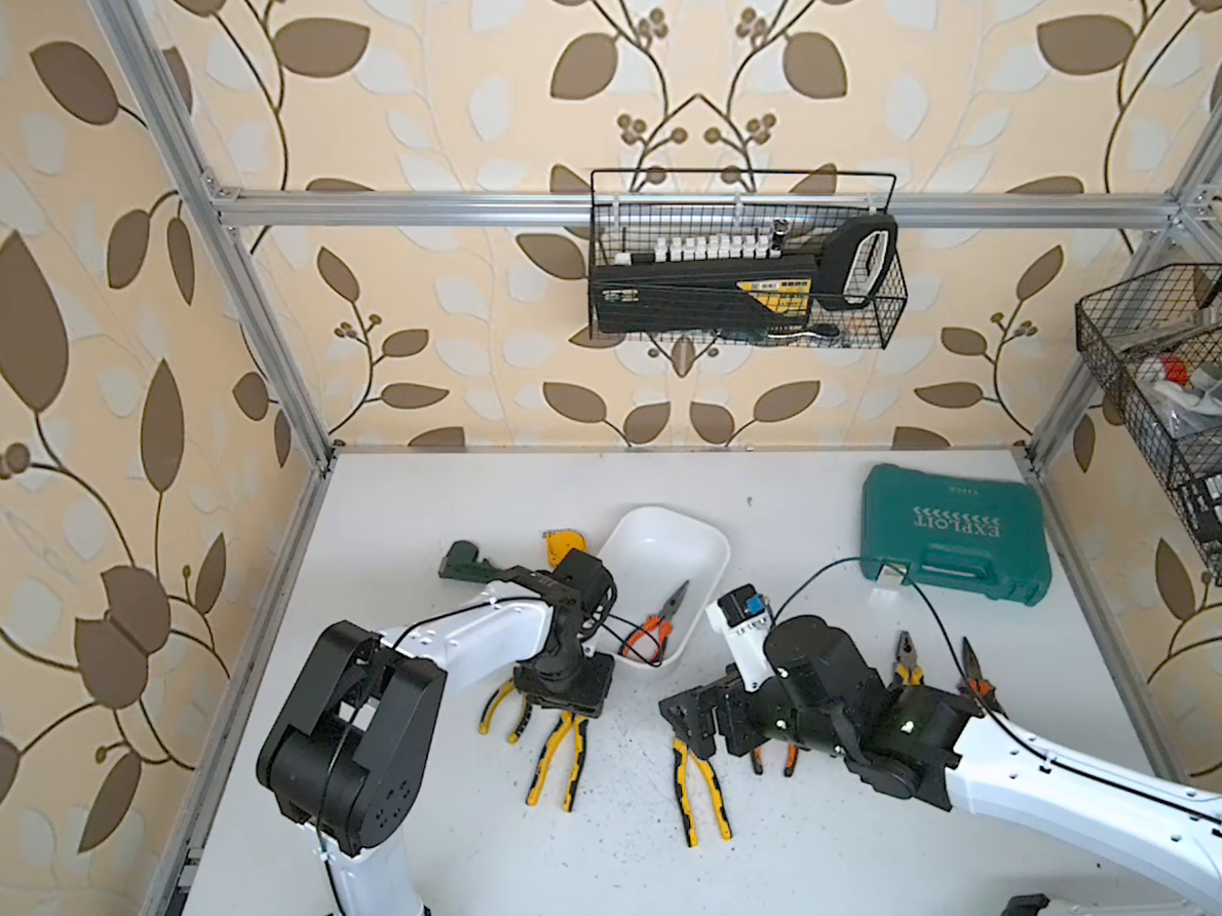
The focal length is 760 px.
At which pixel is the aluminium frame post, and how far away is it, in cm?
(326, 443), 125.1 cm
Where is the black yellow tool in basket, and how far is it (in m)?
(795, 277), 0.822 m
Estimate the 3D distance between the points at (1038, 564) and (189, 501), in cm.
111.0
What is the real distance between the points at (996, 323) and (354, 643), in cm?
98.0
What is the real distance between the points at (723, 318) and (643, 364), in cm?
27.6
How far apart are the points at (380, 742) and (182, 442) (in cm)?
62.6
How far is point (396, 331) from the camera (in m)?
1.094
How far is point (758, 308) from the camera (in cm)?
86.2
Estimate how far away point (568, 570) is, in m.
0.789
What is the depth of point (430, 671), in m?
0.515
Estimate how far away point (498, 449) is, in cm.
126.3
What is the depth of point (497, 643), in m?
0.603
